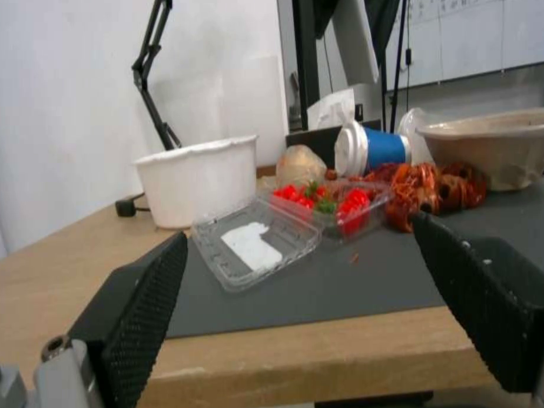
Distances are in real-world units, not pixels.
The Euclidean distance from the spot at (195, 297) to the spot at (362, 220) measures 187 mm.
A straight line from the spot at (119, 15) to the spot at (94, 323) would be 915 mm long.
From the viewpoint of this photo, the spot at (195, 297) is 268 mm away.
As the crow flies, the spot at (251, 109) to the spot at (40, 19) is 629 mm.
